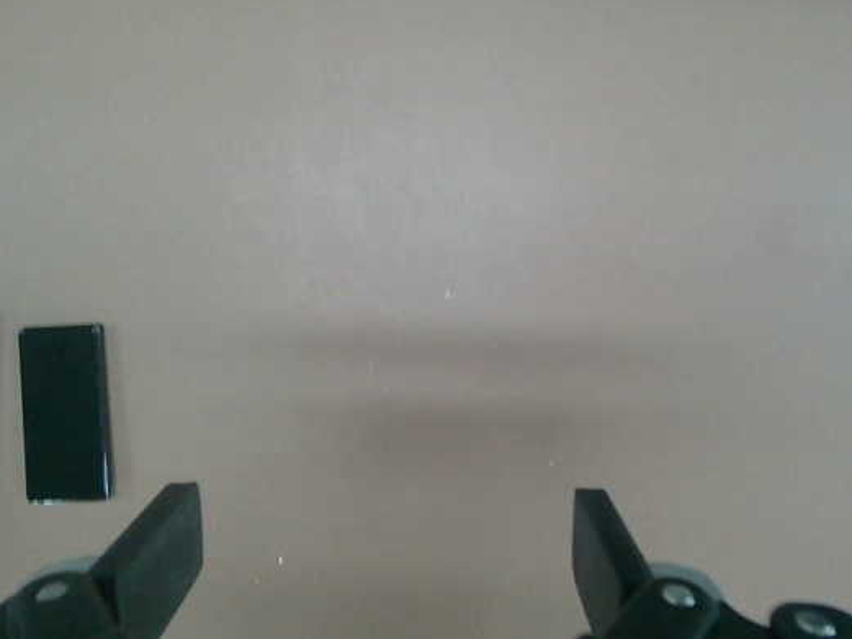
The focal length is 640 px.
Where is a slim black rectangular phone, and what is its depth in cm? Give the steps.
Position in the image: (62, 358)
Endpoints: (61, 327), (70, 500)
Apparent size = sqrt((70 - 61)**2 + (500 - 327)**2) = 173 px
Physical size ~ 15.6 cm
Depth = focal length * physical size / apparent size = 640 * 15.6 / 173 = 57.7 cm
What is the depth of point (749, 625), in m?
0.105
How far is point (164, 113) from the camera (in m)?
0.557
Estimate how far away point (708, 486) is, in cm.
57.3
